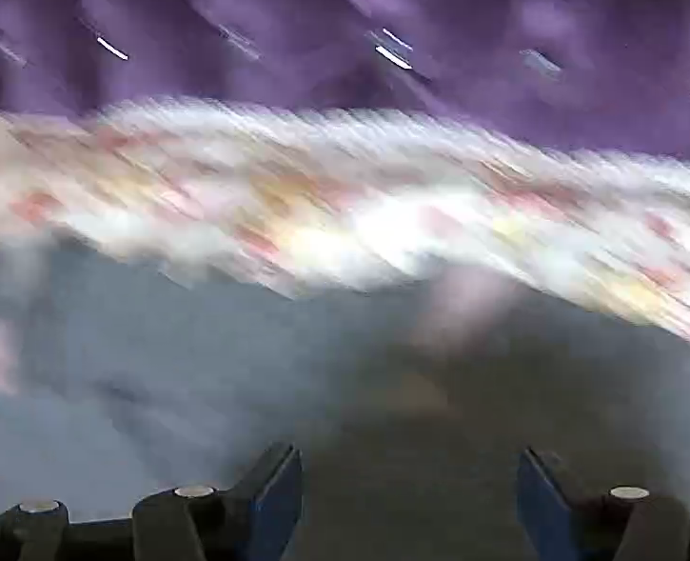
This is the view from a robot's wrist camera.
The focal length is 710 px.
**Question:** What's the distance from my viewpoint to point x=580, y=257? Tell me briefly.
**Answer:** Roughly 283 mm.

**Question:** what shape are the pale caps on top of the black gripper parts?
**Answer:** flat ovals

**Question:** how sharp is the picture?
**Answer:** most of the scene is smeared by motion blur, while the gripper at the bottom looks fairly clear.

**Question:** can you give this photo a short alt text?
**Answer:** a blurry wrist-camera view of gripper jaws over a dark grey surface, with a pale multicolored band and shiny purple material beyond it.

**Question:** What depth does the camera see point x=47, y=132 at? Tell me briefly.
**Answer:** Around 422 mm.

